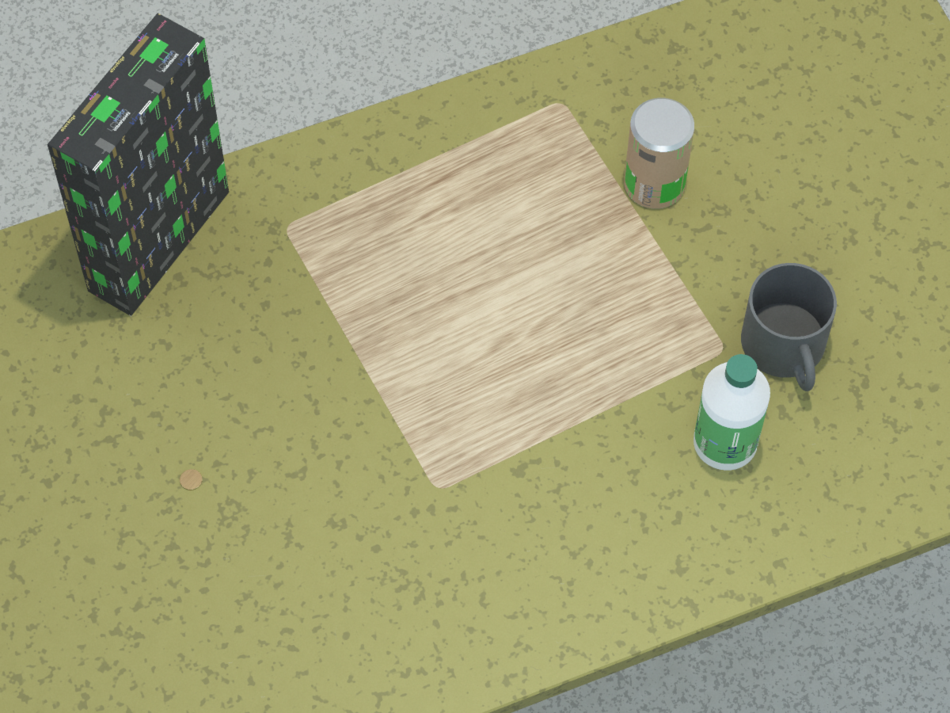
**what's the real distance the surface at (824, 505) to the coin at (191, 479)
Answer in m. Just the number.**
0.64

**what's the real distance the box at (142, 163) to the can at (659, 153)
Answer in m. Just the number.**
0.53

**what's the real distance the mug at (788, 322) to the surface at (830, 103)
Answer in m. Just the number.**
0.28

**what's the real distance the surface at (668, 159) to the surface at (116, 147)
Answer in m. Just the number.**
0.58

